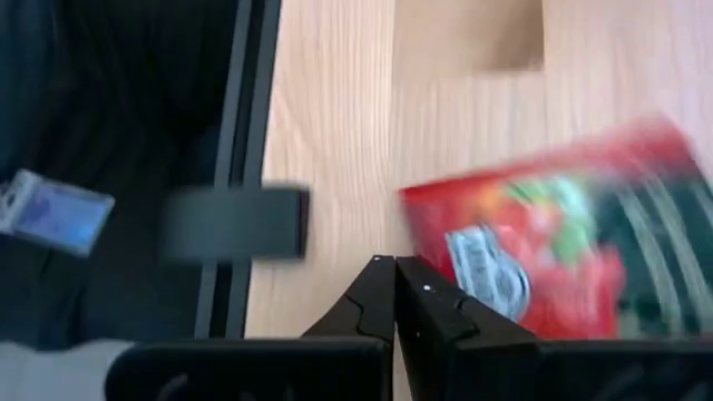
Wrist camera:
What distance separates point 469,307 from the camera?
about 71 mm
What distance separates point 431,340 from the camera?
about 70 mm
What distance separates point 121,380 from the camera?
about 38 mm
What distance separates point 455,323 from the camera?
about 65 mm
